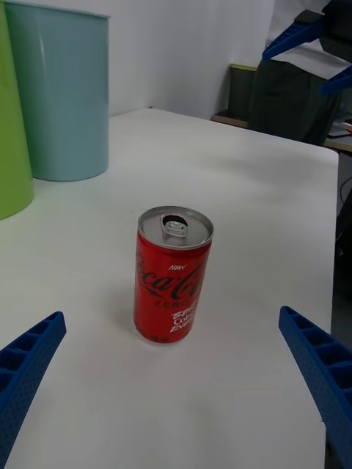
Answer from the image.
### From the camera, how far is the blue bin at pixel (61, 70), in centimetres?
36.8 cm.

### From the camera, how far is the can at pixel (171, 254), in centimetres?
18.0 cm.

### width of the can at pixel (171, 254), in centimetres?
4.8 cm.

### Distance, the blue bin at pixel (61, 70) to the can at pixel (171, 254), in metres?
0.327 m.

